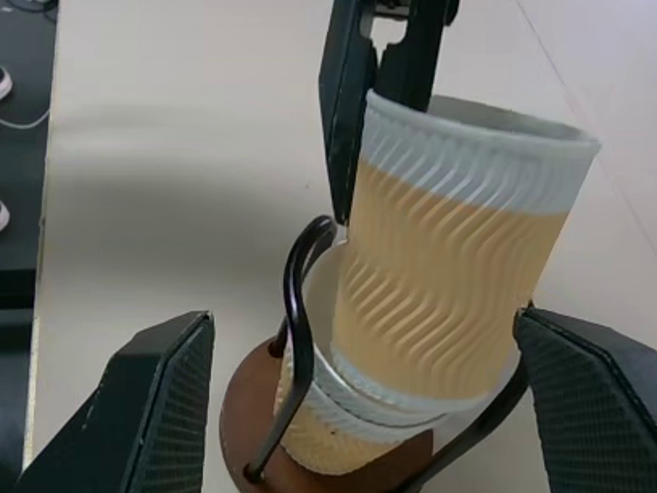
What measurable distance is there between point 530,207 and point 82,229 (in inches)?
10.33

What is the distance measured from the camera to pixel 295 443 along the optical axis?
265mm

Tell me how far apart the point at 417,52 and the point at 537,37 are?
0.441 m

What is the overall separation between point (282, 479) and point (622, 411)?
238 mm

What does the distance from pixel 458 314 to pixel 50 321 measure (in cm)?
22.0

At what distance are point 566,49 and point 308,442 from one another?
0.465 metres

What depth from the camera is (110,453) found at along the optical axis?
0.064 m

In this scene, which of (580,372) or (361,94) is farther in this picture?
(361,94)

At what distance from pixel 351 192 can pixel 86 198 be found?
0.218 m

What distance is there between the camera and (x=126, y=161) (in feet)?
1.246

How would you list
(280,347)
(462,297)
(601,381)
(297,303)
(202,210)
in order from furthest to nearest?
(202,210), (280,347), (297,303), (462,297), (601,381)

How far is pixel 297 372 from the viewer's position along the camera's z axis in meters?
0.208

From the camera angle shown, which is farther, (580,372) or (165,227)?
(165,227)

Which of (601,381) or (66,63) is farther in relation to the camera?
(66,63)

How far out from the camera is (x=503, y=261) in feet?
0.543

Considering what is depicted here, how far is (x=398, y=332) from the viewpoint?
18.3cm

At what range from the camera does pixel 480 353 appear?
184mm

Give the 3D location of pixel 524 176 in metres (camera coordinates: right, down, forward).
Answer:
(0.046, -0.016, 0.152)

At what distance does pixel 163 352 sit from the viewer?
8.0 centimetres

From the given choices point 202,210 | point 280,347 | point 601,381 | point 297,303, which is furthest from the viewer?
point 202,210

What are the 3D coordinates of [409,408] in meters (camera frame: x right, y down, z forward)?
(0.025, 0.050, 0.197)

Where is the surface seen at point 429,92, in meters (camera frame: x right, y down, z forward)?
(0.029, -0.045, 0.188)

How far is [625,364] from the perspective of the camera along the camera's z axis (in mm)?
78
